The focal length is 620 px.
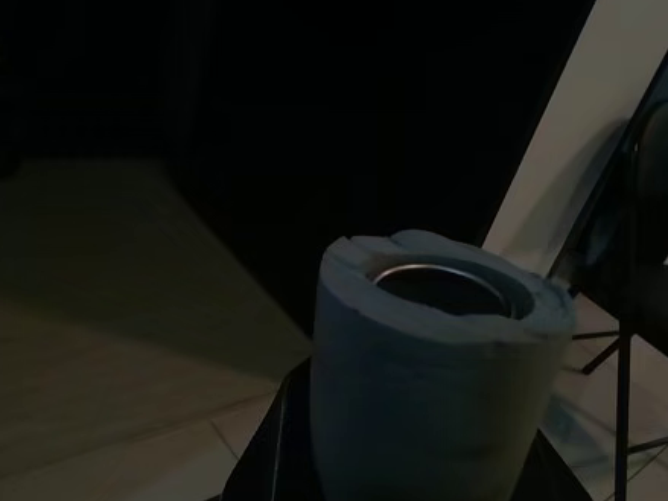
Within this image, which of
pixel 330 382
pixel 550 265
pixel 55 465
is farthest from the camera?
pixel 550 265

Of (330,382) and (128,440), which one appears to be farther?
(128,440)

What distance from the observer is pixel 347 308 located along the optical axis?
6.0 centimetres

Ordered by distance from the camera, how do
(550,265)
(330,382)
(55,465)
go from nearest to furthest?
(330,382) → (55,465) → (550,265)

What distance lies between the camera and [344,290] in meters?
0.063

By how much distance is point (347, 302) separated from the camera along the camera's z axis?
61 millimetres

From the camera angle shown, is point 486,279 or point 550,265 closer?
point 486,279

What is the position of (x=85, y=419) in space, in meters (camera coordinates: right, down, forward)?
(-0.373, 0.254, 0.914)

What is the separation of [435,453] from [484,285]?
2.3cm

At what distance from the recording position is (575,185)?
108.6 centimetres

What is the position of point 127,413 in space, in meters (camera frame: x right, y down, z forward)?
(-0.323, 0.253, 0.949)

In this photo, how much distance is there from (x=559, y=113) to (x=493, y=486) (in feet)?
3.066

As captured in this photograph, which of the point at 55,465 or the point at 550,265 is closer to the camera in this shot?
the point at 55,465

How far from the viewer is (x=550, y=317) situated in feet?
0.211

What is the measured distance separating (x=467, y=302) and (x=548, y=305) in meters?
0.011

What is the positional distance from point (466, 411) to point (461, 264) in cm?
2.3

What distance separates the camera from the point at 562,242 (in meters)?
1.192

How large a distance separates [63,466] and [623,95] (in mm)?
1031

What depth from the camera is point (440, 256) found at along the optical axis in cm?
7.9

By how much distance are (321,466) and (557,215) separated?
44.42 inches

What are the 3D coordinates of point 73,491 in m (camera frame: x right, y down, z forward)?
(-0.349, 0.322, 0.815)

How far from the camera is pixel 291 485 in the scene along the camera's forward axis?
6.8cm

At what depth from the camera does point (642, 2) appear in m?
0.886
